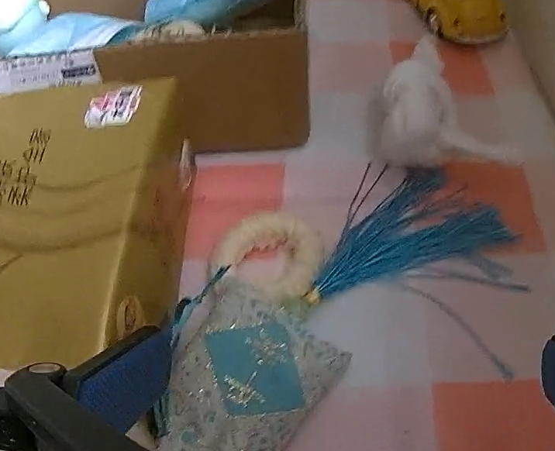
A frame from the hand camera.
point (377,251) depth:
22.4 cm
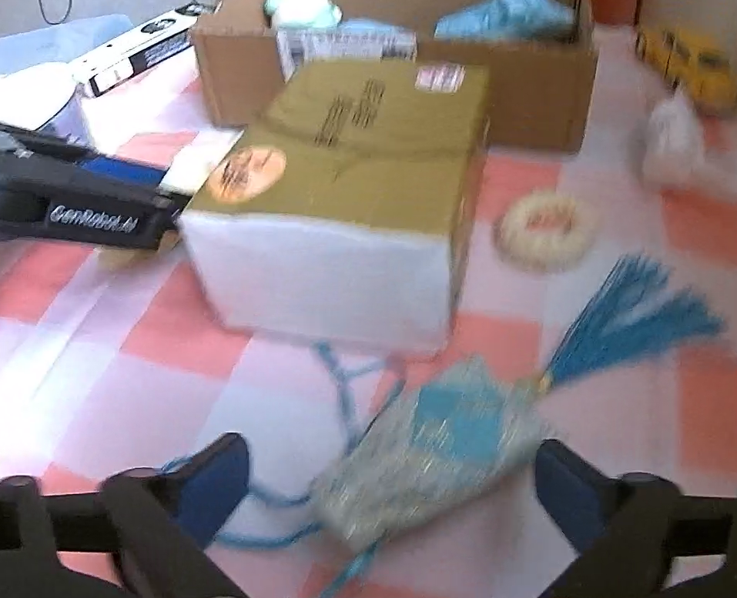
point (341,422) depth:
19.7 cm
